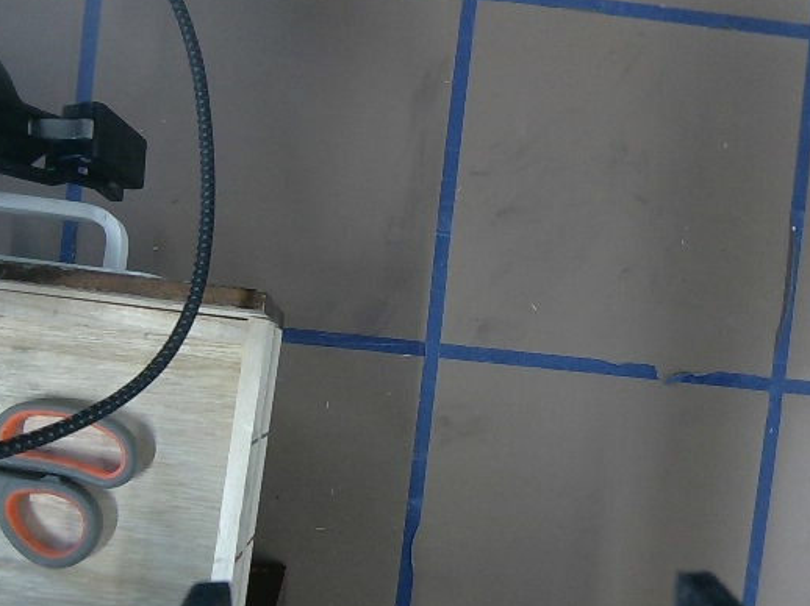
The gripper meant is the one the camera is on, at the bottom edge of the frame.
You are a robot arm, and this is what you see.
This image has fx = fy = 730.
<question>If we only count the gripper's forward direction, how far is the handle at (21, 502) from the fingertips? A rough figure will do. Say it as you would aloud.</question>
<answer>One hundred ninety-five millimetres.</answer>
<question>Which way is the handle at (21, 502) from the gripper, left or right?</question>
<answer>Left.</answer>
